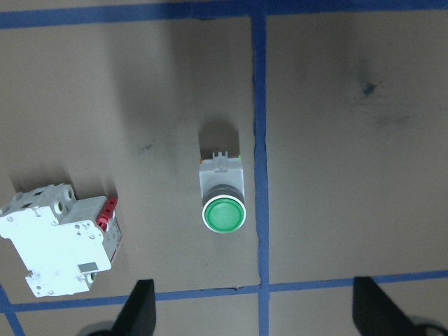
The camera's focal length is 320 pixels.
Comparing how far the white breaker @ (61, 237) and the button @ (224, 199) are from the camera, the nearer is the button.
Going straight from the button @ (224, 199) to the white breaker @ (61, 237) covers 12 centimeters.
